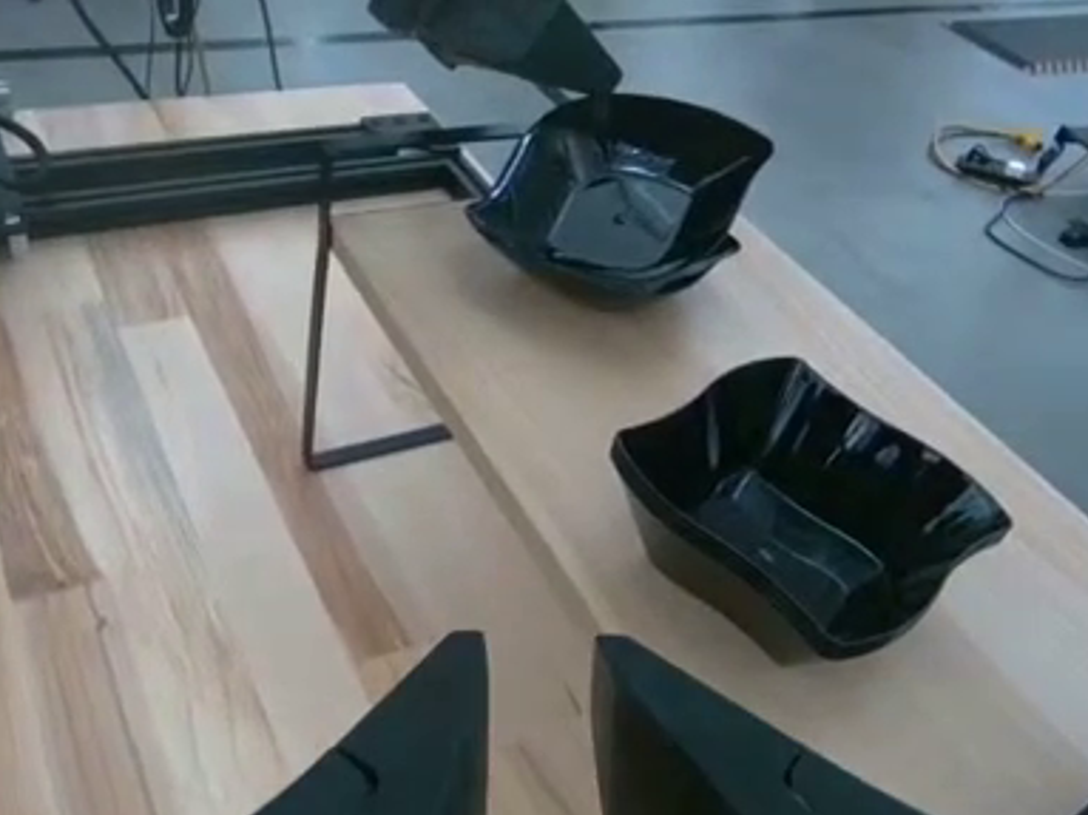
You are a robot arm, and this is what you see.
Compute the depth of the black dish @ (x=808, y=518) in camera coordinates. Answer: 0.30m
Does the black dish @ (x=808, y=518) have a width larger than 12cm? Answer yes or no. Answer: no
